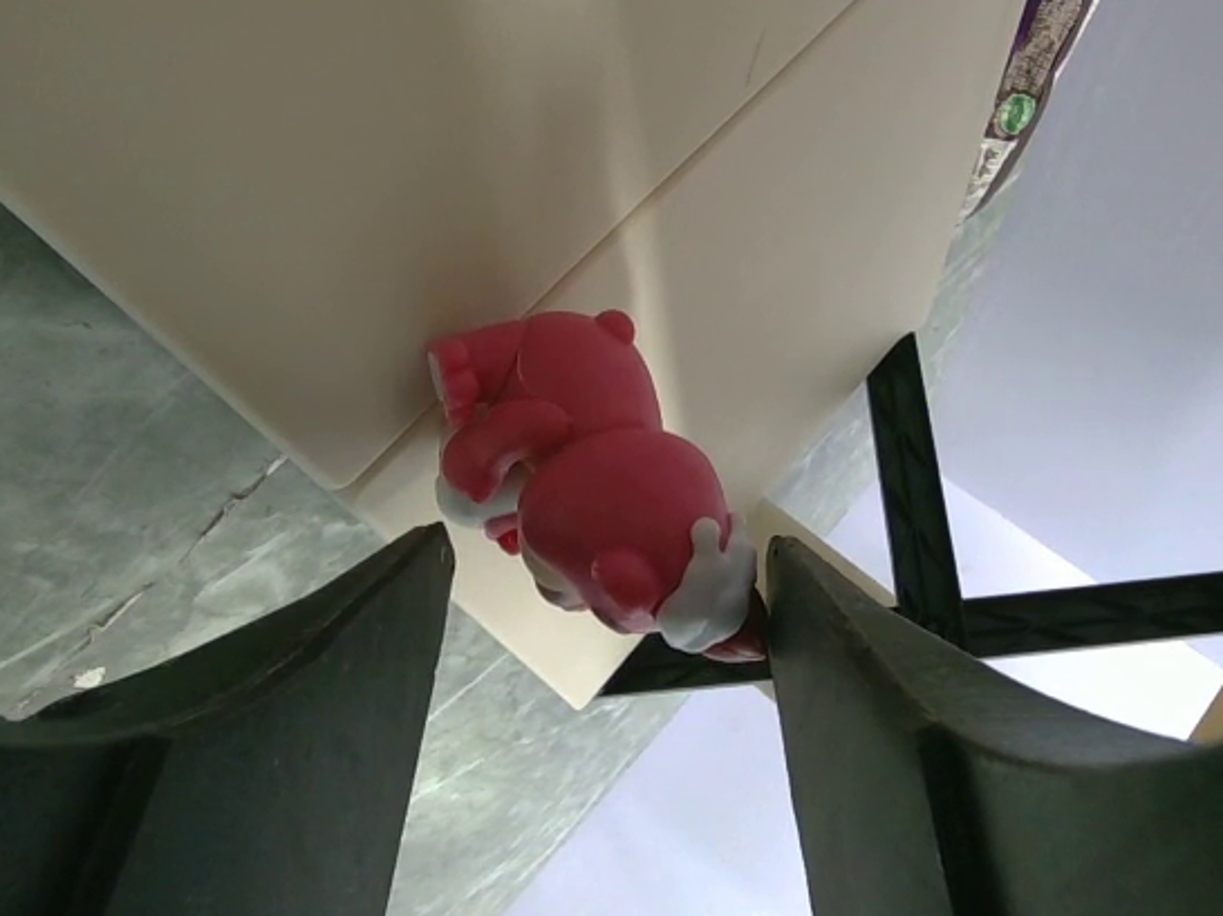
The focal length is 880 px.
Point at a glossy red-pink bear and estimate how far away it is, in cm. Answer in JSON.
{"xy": [561, 460], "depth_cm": 13.5}
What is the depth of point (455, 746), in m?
0.359
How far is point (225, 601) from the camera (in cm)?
18.9
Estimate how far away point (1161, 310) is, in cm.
53.3
